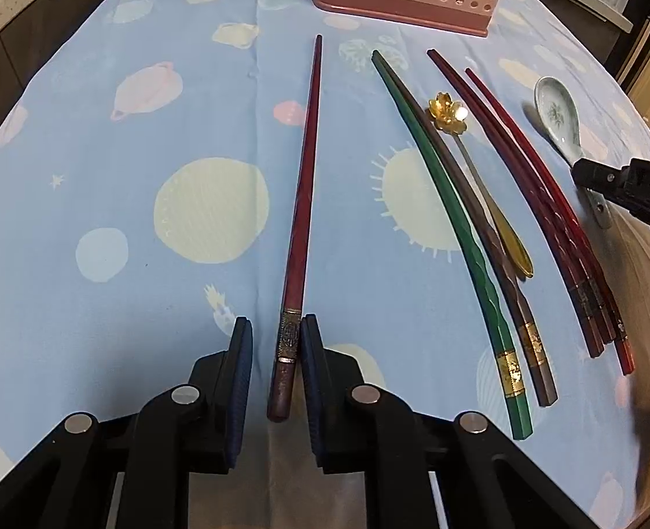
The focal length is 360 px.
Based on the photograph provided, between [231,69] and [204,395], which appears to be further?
[231,69]

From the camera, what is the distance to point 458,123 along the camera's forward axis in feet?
0.617

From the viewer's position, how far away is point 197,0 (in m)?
0.230

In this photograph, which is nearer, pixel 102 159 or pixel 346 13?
pixel 102 159

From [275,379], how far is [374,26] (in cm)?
27.0

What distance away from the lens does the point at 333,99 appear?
0.187 m

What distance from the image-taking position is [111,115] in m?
0.159

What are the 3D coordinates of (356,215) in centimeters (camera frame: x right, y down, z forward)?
(1.4, -2.1, 15.5)

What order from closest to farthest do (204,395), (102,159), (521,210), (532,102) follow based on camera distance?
1. (204,395)
2. (102,159)
3. (521,210)
4. (532,102)

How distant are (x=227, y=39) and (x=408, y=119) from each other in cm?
13.5

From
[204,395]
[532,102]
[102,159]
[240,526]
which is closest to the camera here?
[204,395]

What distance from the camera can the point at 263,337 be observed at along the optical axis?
0.125 metres

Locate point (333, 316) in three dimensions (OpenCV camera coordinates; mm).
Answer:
(3, 19, 133)

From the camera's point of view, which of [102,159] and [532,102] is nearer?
[102,159]

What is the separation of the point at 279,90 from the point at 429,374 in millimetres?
164

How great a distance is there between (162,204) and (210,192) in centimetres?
2.2

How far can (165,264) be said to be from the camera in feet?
0.424

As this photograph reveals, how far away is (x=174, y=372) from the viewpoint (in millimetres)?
113

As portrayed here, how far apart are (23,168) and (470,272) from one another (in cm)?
23.4

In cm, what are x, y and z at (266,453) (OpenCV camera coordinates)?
(-1.8, 6.4, 10.7)

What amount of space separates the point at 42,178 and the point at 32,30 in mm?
297

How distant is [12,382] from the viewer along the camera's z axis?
9.4 centimetres

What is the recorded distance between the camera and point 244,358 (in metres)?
0.102
